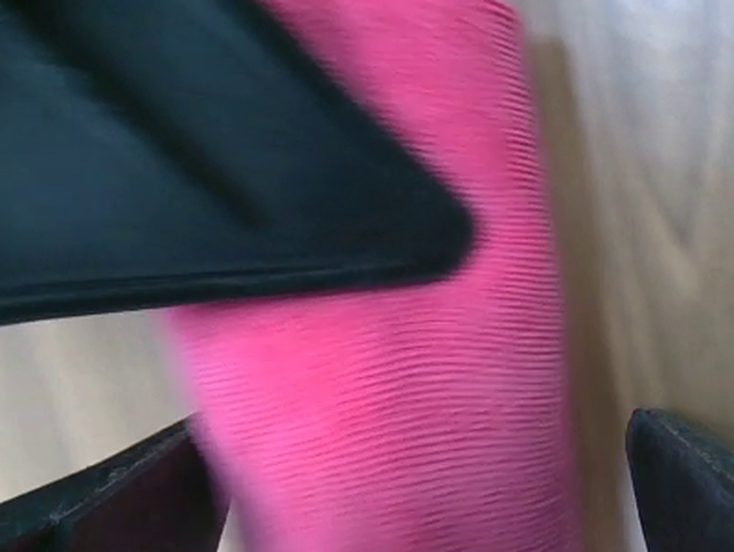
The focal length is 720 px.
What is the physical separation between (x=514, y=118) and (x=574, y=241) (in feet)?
0.122

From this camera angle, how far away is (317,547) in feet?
0.380

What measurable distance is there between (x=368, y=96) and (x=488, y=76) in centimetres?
2.1

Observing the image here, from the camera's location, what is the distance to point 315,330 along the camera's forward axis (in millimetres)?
116

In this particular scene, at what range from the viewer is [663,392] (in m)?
0.141

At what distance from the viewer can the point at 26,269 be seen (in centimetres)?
9.9

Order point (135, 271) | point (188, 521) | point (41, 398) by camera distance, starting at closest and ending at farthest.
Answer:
1. point (135, 271)
2. point (188, 521)
3. point (41, 398)

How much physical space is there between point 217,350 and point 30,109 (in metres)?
0.043

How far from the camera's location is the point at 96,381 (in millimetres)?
229

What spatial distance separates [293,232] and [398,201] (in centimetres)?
1.6

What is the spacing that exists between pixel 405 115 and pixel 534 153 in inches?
0.96

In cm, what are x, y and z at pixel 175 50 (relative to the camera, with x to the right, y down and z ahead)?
(-2.5, -3.0, 10.4)

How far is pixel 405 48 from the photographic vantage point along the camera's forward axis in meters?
0.113

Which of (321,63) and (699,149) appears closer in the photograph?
(321,63)

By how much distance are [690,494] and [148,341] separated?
15.8 cm

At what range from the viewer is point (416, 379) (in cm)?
11.4

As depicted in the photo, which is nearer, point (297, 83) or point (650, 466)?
point (297, 83)

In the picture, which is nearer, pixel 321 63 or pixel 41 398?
pixel 321 63

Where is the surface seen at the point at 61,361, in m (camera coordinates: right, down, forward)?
(-0.094, 0.027, 0.235)

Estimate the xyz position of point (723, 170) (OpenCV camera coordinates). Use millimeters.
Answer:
(66, -20, 128)

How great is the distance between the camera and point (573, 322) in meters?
0.149

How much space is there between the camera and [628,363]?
14.4 centimetres

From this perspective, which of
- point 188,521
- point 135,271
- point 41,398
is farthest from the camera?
point 41,398
